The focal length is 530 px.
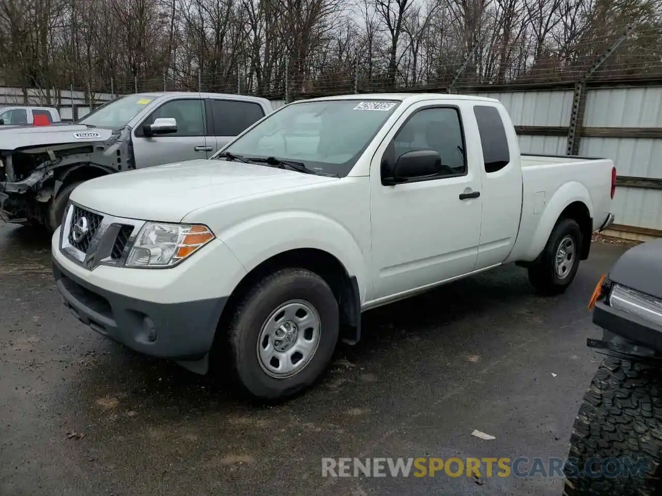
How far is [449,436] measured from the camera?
2.93 m

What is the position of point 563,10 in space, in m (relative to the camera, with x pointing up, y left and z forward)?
(7.42, -7.26, 16.62)

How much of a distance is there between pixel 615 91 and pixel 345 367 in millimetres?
6780

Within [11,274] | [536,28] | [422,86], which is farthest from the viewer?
[536,28]

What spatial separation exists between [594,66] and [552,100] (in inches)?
30.5

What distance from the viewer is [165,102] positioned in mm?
6949

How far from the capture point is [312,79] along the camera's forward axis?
1462 centimetres

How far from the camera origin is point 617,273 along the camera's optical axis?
6.69 ft

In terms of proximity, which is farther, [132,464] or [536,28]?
[536,28]

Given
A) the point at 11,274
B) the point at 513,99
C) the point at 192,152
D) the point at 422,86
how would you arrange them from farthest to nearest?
the point at 422,86, the point at 513,99, the point at 192,152, the point at 11,274

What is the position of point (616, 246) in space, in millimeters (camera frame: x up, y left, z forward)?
(27, -4202, 7844)

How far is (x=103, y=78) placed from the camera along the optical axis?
89.4ft

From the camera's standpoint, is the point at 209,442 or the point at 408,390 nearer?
the point at 209,442

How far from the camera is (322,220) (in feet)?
10.5

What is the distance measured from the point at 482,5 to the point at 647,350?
18.0 meters

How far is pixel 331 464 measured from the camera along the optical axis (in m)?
2.66

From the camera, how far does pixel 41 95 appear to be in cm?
2562

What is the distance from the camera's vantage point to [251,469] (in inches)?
102

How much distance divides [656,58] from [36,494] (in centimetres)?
938

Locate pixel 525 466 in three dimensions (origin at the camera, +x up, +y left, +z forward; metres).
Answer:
(-1.10, -0.98, 2.69)

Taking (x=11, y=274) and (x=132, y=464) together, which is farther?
(x=11, y=274)

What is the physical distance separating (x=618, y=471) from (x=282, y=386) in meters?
1.77

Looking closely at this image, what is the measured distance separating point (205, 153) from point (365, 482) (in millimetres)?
5505
